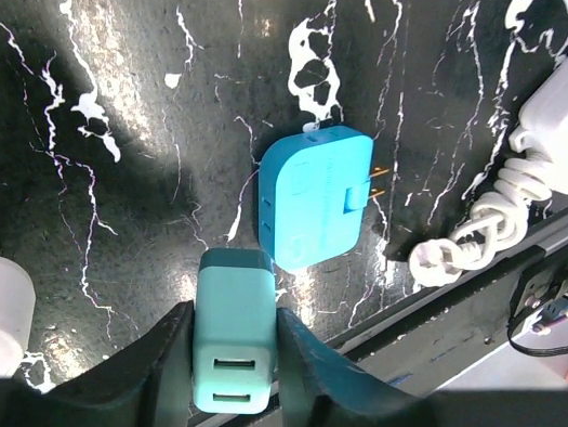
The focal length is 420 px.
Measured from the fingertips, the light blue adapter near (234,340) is 2.2 centimeters away.
